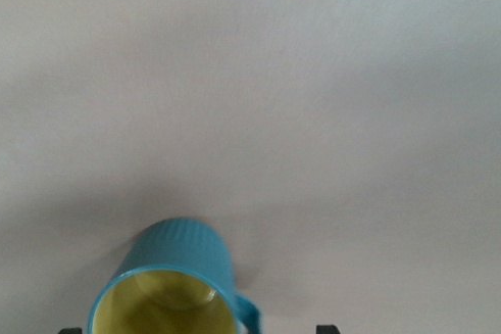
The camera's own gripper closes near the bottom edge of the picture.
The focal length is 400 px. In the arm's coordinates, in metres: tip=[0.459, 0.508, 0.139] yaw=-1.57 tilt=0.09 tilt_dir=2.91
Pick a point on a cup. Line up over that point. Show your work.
Cup: at (167, 315)
Where the gripper would land: (206, 287)
Offset right in the picture ~ -0.031 m
Offset up in the picture ~ -0.051 m
Picture right, in the arm's axes = (cos(yaw), sin(yaw)) = (cos(-1.57), sin(-1.57)) = (0.001, -1.000)
Picture up, in the arm's axes = (-sin(yaw), cos(yaw)) = (1.000, 0.001)
Move = offset right * picture right + offset up * picture up = -0.031 * (0.001, -1.000) + (-0.051) * (1.000, 0.001) = (-0.051, 0.031) m
New position = tip + move = (0.459, 0.508) + (-0.051, 0.031) = (0.408, 0.539) m
Distance to move = sqrt((-0.051)**2 + 0.031**2) = 0.060 m
Lined up already (within 0.02 m)? 0.060 >= 0.02, so no
